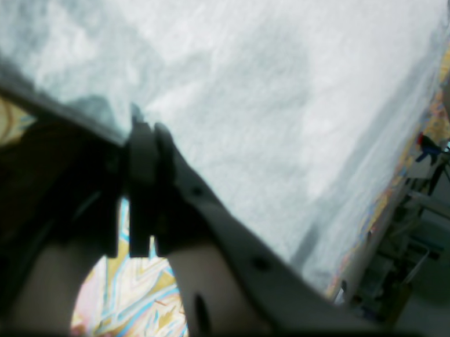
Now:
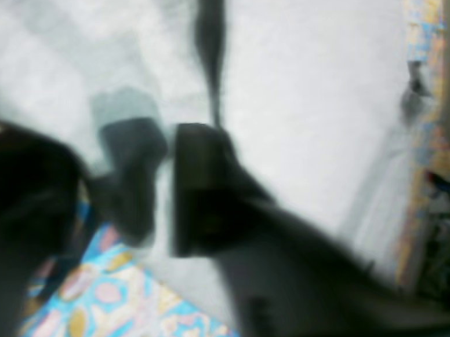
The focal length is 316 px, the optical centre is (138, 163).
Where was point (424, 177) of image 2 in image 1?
[416, 138]
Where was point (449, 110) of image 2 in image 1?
out of view
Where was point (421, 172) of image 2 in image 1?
[415, 132]
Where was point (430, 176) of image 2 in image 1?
[421, 138]
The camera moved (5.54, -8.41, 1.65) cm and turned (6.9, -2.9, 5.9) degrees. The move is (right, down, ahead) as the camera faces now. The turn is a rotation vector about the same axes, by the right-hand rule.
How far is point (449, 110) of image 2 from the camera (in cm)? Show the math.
Same point in image 1: out of view, so can't triangulate
Depth ≈ 78.0 cm
